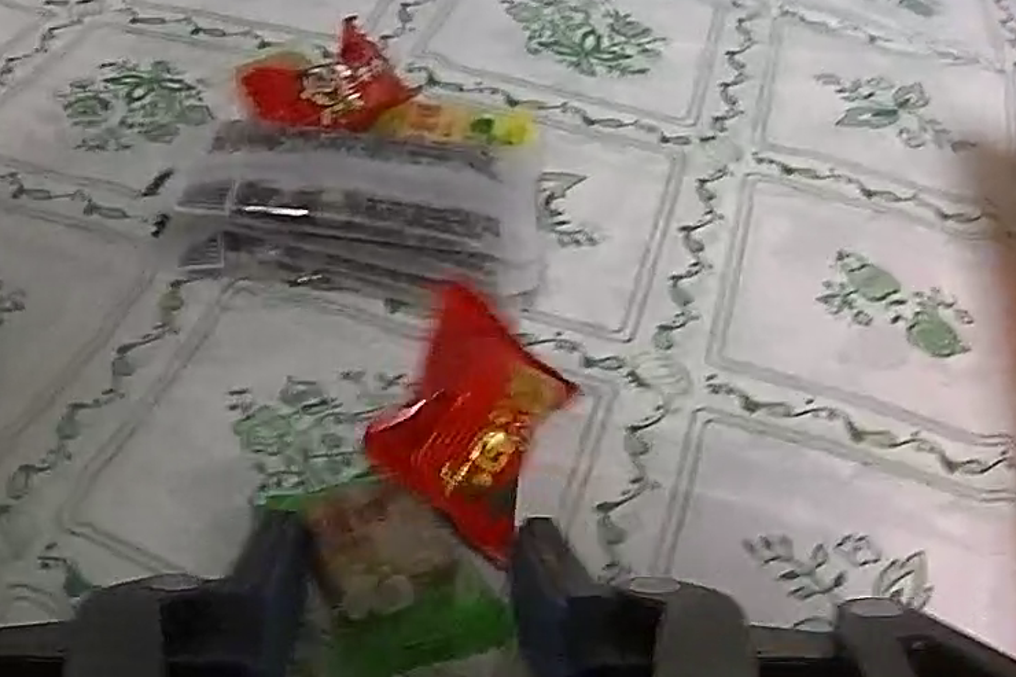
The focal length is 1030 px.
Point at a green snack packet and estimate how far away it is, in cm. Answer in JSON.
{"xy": [405, 593], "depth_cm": 13.5}
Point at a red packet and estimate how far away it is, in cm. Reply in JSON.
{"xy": [343, 91], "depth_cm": 24.8}
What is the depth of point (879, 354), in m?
0.213
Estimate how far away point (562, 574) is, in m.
0.111
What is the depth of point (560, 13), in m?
0.317
